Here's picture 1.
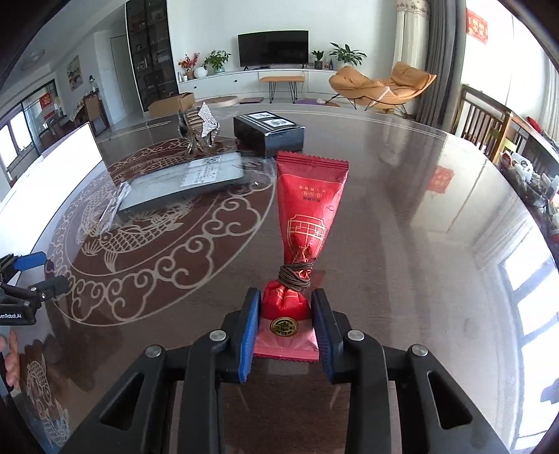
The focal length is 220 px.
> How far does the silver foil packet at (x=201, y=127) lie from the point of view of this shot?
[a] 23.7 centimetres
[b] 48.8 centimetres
a
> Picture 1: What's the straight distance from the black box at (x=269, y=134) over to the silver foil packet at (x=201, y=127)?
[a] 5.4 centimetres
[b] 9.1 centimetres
b
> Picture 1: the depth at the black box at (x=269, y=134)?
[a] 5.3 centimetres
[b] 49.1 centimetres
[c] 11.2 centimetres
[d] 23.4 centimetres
d
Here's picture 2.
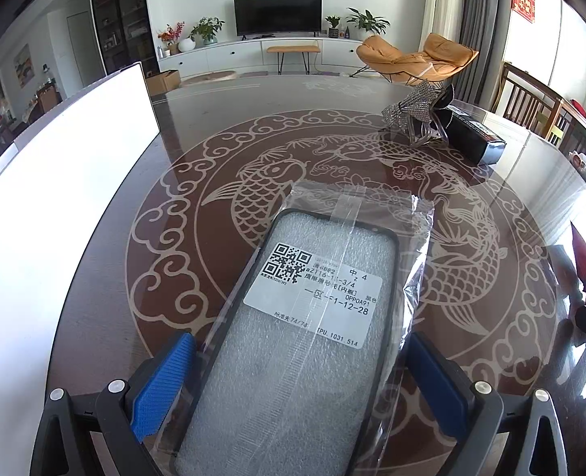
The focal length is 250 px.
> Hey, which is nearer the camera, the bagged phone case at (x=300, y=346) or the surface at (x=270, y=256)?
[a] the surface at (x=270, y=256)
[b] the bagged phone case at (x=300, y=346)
b
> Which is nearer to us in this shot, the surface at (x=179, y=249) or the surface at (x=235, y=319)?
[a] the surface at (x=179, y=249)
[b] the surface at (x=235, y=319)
b
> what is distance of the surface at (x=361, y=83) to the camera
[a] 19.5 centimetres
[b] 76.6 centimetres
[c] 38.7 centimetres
c
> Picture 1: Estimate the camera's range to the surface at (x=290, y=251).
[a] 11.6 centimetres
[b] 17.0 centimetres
a
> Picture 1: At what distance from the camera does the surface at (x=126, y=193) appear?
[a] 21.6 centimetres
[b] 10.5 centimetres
a
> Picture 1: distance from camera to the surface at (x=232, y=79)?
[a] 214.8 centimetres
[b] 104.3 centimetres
a
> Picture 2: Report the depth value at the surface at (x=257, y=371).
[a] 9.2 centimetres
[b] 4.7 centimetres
a
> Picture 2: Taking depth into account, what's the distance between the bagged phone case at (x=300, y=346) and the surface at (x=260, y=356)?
1.8 centimetres
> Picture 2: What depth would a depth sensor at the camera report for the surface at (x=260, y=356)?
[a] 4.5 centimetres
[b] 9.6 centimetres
b
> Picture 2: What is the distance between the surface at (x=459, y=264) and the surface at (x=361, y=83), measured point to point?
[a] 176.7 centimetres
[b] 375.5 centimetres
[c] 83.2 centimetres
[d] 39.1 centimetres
d
